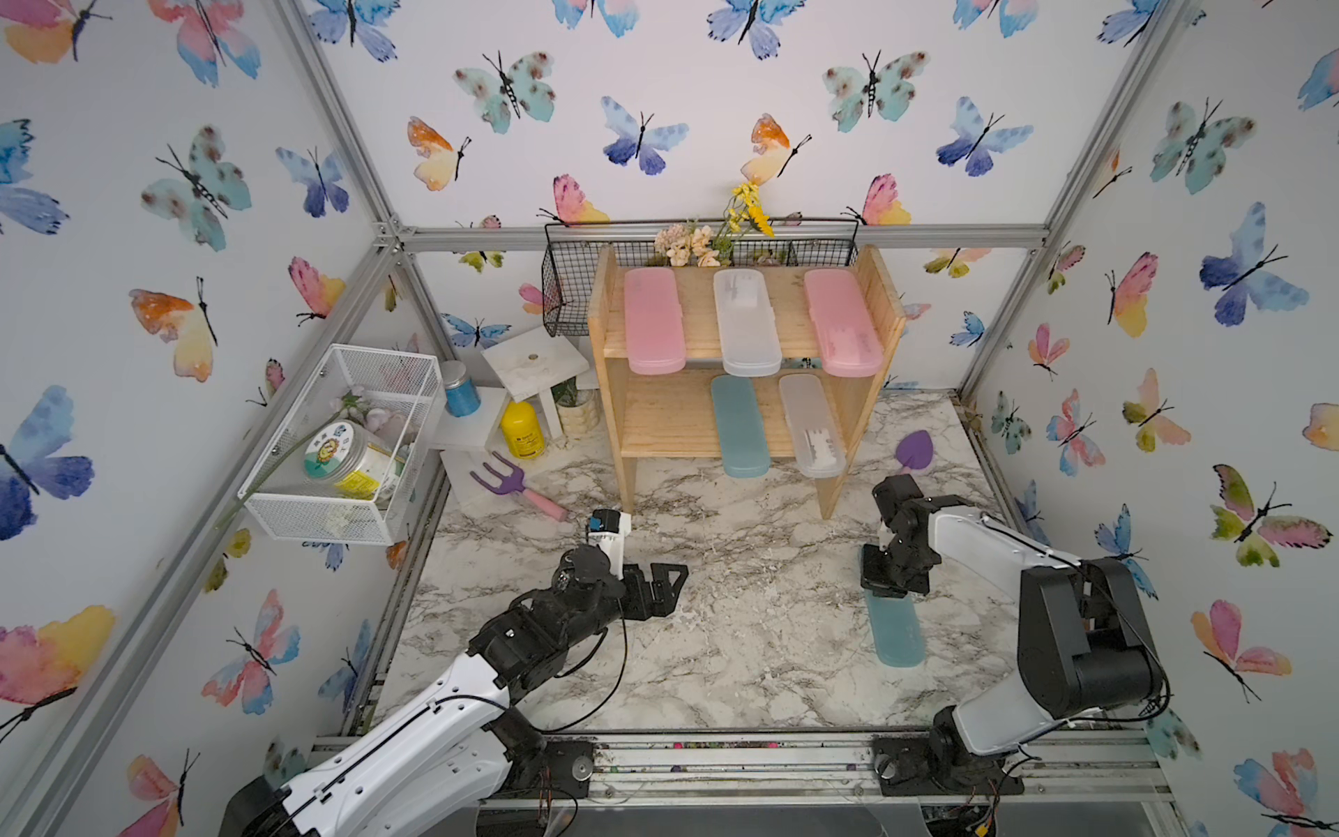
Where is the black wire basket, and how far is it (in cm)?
(571, 252), 95.8 cm
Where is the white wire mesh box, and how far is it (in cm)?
(344, 464), 63.4 cm
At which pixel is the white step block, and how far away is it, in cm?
(460, 441), 96.7 cm
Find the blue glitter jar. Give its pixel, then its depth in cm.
(462, 397), 96.2 cm
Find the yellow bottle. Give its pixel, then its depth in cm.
(522, 433), 103.5 cm
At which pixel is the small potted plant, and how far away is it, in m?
(578, 409), 1.084 m
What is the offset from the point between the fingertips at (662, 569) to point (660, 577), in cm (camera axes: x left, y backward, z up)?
-0.4, 9.8, 1.4
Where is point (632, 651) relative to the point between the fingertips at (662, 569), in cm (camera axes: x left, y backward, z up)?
5.3, -8.7, -15.5
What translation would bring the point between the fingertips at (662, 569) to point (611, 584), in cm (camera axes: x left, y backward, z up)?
4.8, 18.3, 2.7
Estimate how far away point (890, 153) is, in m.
0.878
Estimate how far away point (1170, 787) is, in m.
0.739
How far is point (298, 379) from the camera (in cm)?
70.6
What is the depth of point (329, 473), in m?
0.634
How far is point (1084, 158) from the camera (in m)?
0.854
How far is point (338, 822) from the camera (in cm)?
41.7
